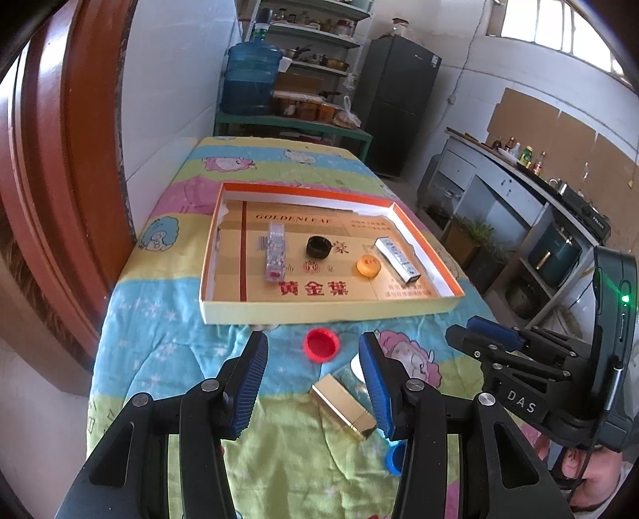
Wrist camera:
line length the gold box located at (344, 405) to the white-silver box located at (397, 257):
0.220 meters
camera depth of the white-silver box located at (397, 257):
0.325 meters
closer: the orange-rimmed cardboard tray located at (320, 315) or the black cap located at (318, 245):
the orange-rimmed cardboard tray
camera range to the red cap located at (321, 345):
0.215 meters
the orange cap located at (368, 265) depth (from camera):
0.297 meters
